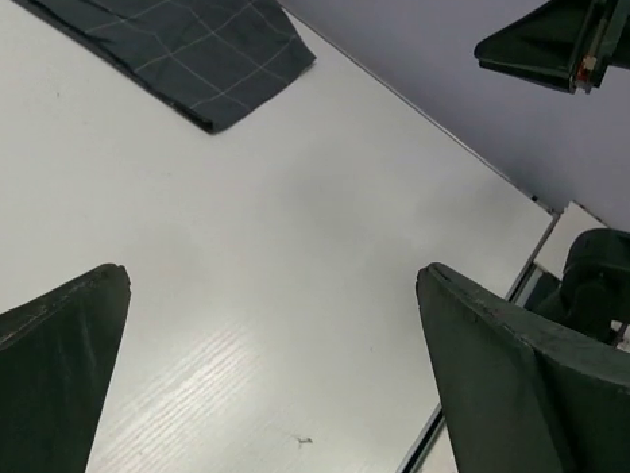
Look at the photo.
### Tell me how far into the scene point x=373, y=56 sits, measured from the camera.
approx. 88.2 cm

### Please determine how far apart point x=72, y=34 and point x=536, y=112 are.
approx. 64.3 cm

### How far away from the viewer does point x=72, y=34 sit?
approx. 61.6 cm

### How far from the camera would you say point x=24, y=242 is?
approx. 42.6 cm

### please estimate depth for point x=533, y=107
approx. 77.6 cm

